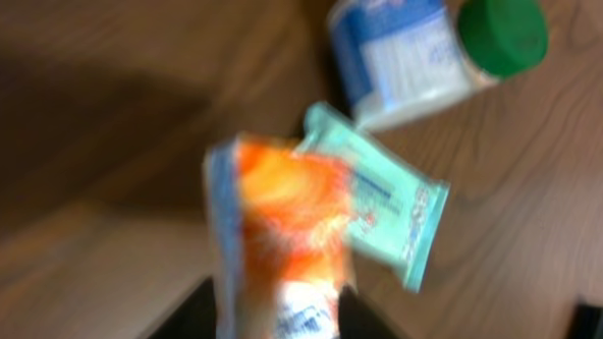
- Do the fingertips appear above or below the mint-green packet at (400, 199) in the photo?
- below
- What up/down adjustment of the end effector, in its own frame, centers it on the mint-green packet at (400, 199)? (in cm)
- down: 4.0 centimetres
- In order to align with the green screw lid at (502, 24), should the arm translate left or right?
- right
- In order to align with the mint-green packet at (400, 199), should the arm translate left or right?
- right
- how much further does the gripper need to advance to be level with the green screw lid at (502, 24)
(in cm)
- 16.5 centimetres
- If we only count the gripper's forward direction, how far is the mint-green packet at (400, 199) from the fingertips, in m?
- 0.134 metres
